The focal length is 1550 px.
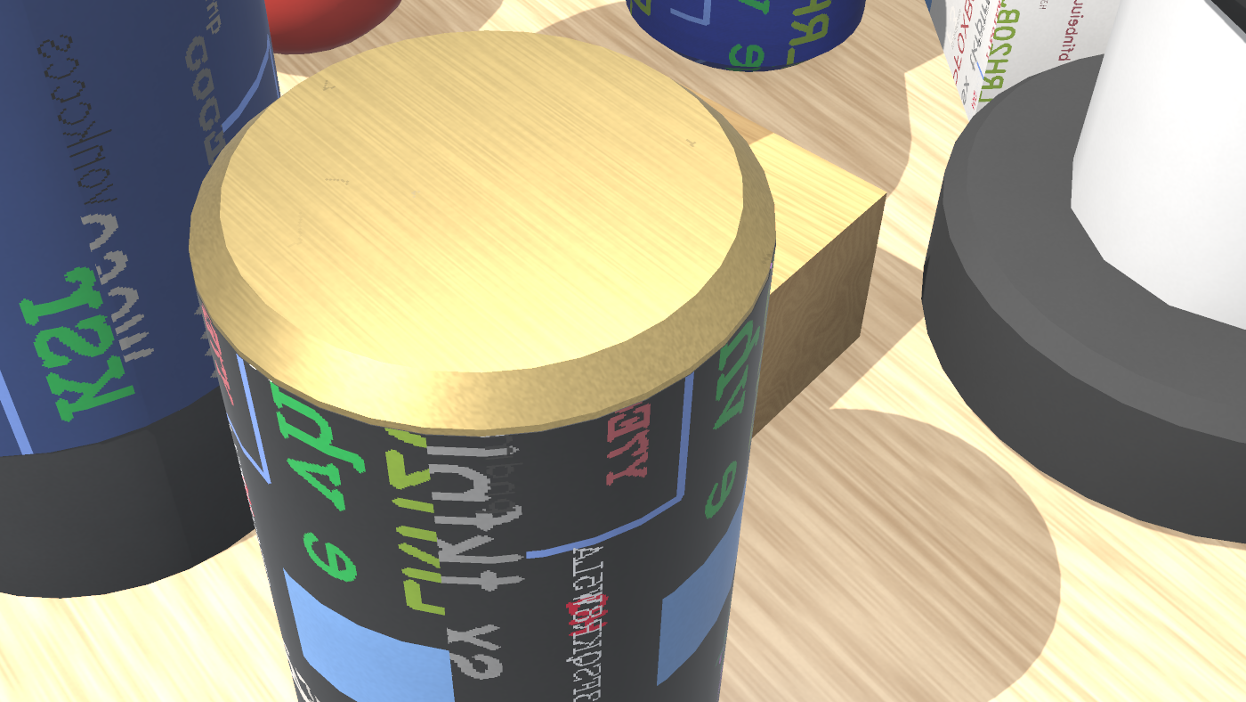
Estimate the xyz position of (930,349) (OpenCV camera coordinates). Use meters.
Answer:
(0.065, 0.000, 0.326)

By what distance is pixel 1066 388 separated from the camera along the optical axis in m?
0.28

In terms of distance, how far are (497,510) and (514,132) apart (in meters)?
0.04

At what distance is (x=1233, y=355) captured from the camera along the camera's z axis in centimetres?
27.8

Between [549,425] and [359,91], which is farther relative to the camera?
[359,91]

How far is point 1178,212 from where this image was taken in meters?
0.28

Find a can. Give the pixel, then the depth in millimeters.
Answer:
(491, 369), 153 millimeters

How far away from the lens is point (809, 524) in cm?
29.4

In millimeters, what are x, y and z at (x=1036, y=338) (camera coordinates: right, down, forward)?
(76, -2, 284)

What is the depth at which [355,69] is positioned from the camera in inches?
7.36

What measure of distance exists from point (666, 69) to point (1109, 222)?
138 mm

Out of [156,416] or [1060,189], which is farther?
[1060,189]

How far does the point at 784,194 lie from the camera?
29.8 centimetres

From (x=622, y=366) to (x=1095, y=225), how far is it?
0.553 ft

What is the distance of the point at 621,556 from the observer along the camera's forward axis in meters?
0.17

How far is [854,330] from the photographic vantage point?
1.063ft

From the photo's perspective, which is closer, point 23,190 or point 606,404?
point 606,404

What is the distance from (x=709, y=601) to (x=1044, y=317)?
11.2 cm
